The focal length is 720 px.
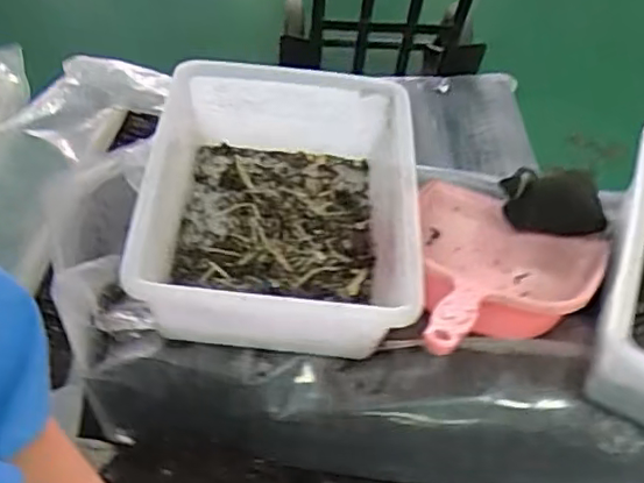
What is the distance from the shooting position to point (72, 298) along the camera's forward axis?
0.711m

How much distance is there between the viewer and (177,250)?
80.2 centimetres

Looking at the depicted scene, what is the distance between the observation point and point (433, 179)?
3.089ft

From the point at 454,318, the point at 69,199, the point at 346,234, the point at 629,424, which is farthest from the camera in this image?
the point at 69,199

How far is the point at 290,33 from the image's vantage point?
6.537 ft

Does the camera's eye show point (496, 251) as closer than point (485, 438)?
No

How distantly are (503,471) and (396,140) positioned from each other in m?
0.403

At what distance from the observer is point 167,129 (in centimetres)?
92.7

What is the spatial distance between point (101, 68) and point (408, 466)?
0.662m

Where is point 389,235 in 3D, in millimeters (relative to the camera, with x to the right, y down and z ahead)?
(75, -6, 820)

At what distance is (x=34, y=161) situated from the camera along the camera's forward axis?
113.9 cm

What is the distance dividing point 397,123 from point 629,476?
0.463m

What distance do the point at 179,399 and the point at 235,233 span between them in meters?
0.200

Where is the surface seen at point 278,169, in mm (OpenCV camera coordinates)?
(-54, -89, 898)

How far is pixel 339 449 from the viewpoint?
29.47 inches

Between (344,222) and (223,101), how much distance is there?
0.216m

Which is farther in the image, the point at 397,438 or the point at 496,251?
the point at 496,251

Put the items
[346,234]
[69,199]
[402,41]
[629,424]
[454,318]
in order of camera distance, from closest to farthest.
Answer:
[454,318] → [629,424] → [346,234] → [69,199] → [402,41]

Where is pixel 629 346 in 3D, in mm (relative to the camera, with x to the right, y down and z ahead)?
(262, 90, 634)

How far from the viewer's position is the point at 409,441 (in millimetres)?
736

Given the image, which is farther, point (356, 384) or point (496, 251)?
point (496, 251)

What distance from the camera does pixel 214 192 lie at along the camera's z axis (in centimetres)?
86.1

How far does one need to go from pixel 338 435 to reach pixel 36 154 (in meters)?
0.707
